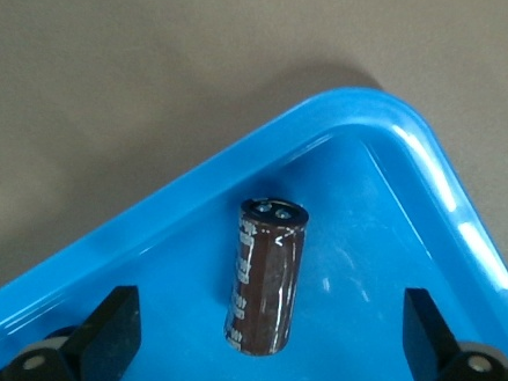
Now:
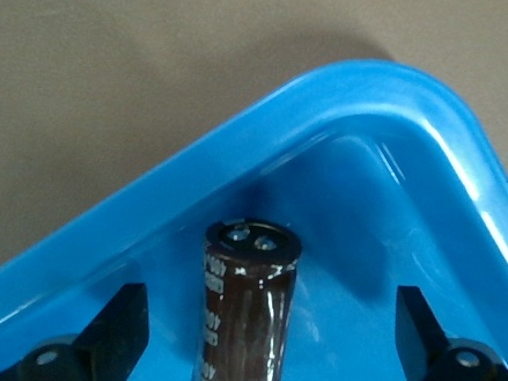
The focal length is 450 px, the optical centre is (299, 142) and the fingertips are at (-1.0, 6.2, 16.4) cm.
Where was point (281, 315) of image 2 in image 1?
[293, 264]
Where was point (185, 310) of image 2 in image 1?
[222, 262]
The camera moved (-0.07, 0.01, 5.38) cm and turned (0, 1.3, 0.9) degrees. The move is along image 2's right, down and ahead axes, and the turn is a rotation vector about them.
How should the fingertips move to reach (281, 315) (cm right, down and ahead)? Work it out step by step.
In image 1: (293, 264)
Lens distortion: small
Corrected for the turn = (293, 264) rotated by (0, -1.3, -0.9) degrees = (285, 264)
Disparity in y = 264 − 315 = -51 px
Pixels from centre = 264 − 142 = 122 px
Depth = (focal length × move down − pixels from centre × move ahead) / disparity = (450 × 0.01 − 122 × 5.38) / (-51) = (4.5 − 656.36) / (-51) = -651.86 / (-51) = 12.8 cm
Right of the camera = (x − centre x) × depth / focal length = (281 − 299) × 12.8 / 450 = -0.5 cm
Down from the camera = (y − centre y) × depth / focal length = (315 − 142) × 12.8 / 450 = 4.9 cm
From the fingertips = (right, down, depth) − fingertips = (-0.5, 4.9, 12.8) − (-1.0, 6.2, 16.4) = (0.5, -1.3, -3.6) cm
Would the fingertips close on that exact spot? maybe
